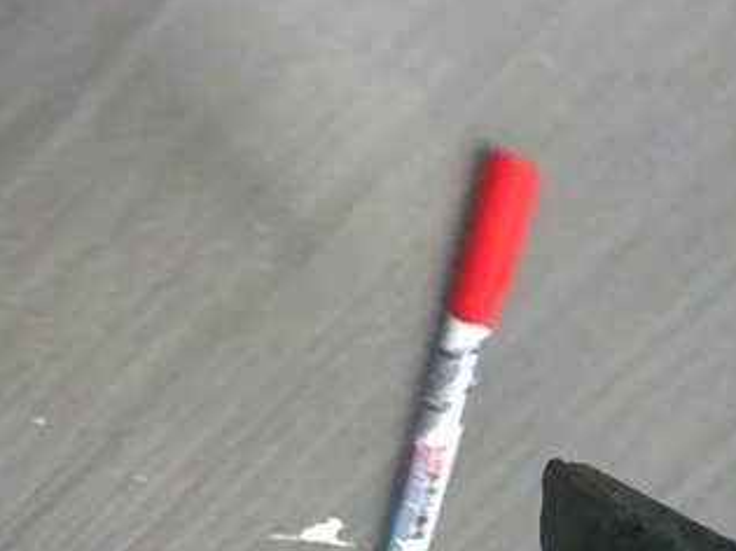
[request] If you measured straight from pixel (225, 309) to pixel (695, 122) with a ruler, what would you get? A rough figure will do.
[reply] about 12 cm
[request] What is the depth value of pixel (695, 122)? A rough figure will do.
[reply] about 26 cm
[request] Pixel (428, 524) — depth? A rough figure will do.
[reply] about 27 cm
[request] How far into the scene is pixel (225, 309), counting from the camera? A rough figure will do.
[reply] about 24 cm
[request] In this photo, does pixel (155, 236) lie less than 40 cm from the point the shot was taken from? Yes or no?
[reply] yes
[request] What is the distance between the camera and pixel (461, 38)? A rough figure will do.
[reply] about 24 cm
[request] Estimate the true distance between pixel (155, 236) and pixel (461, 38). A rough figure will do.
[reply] about 8 cm
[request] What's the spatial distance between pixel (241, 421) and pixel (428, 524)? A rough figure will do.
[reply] about 6 cm
